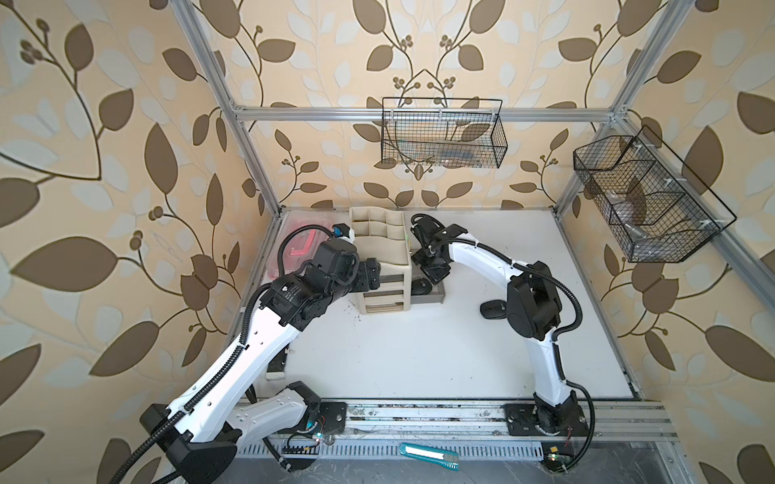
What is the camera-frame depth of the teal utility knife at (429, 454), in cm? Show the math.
True size ≈ 14.1 cm
Edge pixels: (399, 445), (459, 463)
Size in the image = sqrt((459 - 399)^2 + (463 - 445)^2) = 63 px
Focal length ≈ 300 px
Depth = focal length * true size / size in the image = 300 * 14.1 / 63 = 67.1 cm
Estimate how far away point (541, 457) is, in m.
0.705
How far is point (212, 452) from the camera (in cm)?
39.1
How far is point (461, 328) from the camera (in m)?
0.928
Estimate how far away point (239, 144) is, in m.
1.005
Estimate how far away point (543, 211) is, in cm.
123.2
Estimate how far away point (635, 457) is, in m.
0.699
